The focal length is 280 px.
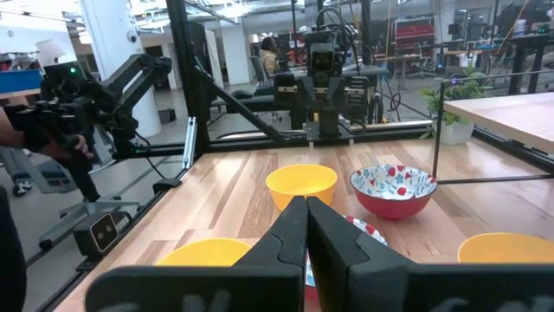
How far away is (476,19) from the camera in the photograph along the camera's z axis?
11.836 ft

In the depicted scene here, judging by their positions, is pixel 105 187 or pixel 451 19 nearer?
pixel 105 187

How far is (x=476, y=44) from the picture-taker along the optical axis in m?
3.668

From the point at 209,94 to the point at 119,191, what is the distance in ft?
7.489

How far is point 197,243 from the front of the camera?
0.330m

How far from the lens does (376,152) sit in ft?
2.211

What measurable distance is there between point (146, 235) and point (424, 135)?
2.263 feet

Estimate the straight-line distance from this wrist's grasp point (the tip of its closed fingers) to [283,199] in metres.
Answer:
0.326

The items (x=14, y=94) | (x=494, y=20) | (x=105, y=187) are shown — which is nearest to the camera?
(x=105, y=187)

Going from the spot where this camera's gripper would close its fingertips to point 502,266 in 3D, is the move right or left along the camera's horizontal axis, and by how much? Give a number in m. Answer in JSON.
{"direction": "right", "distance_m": 0.018}

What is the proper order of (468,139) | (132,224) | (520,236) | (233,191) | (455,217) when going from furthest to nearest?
(468,139) > (233,191) > (132,224) > (455,217) > (520,236)

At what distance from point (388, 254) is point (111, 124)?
0.893 metres

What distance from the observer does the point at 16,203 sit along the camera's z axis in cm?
270.8

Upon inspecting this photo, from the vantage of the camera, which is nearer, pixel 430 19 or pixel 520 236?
pixel 520 236

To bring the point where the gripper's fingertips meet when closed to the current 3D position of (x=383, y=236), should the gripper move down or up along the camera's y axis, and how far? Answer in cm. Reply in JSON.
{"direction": "down", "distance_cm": 8.9}

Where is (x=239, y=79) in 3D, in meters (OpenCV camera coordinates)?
(-0.566, -1.142, 4.092)

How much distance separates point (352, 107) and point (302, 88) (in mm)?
111

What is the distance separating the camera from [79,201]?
8.523 feet

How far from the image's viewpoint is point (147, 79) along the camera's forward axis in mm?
836

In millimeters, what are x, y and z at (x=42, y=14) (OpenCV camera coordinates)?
(-3394, -2066, 4009)

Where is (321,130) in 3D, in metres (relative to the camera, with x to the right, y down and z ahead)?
(0.118, -0.074, 0.762)

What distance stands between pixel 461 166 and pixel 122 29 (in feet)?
13.135

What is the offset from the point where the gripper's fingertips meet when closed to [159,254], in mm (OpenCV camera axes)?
(-175, 116, 279)

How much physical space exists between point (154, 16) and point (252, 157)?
14.149 ft

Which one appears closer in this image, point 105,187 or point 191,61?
point 191,61

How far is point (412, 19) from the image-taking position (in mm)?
3689

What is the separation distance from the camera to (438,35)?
12.109ft
